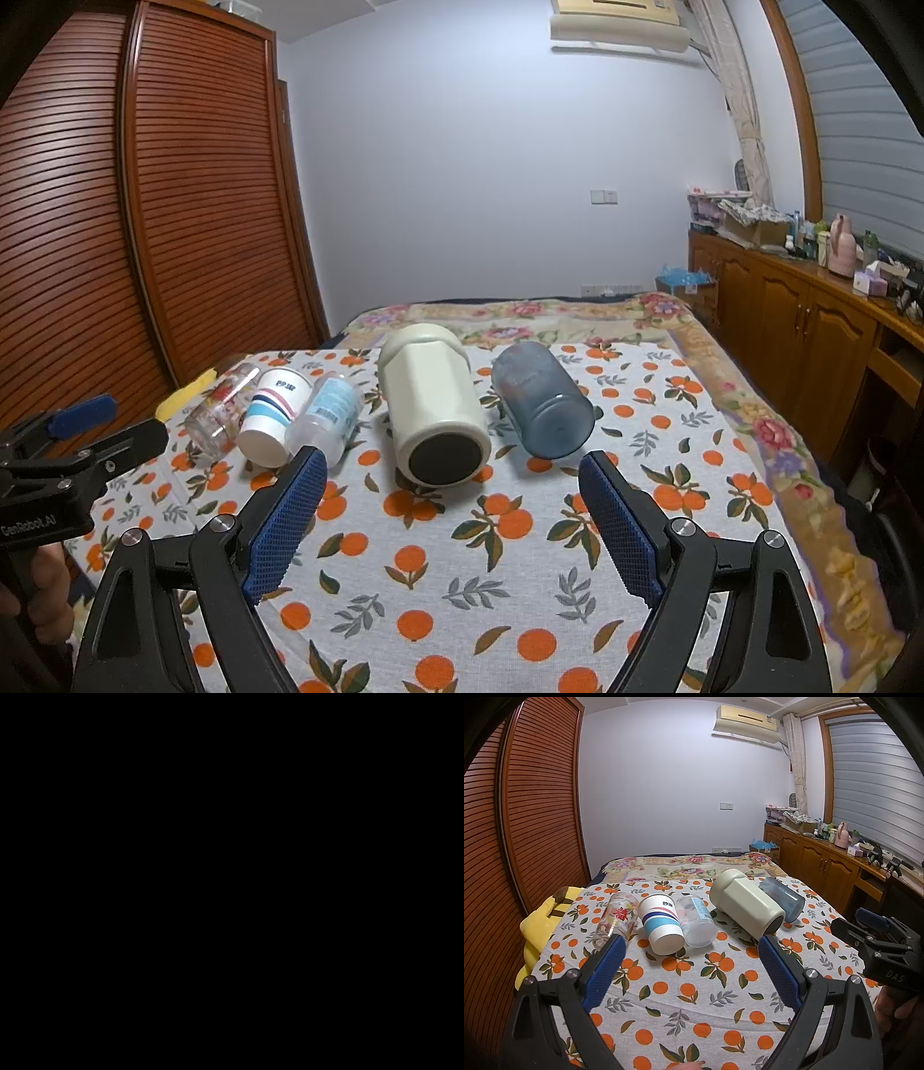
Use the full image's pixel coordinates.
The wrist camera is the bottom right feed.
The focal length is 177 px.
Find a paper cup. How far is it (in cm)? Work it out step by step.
Location: (661, 924)
Opposite edges: (644, 930), (678, 918)
Size in pixels = √((678 - 644)² + (930 - 918)²) = 36 px
Actual size ≈ 5.5 cm
Depth = focal length × actual size / size in pixels = 177 × 5.5 / 36 = 27.0 cm
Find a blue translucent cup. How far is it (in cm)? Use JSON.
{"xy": [783, 899], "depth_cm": 31.9}
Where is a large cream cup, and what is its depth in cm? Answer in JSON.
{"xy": [747, 905], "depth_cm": 27.9}
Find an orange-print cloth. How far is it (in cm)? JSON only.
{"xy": [688, 987], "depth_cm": 21.0}
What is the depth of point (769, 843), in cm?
197.6
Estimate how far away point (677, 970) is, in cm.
23.4
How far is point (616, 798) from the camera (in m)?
1.777
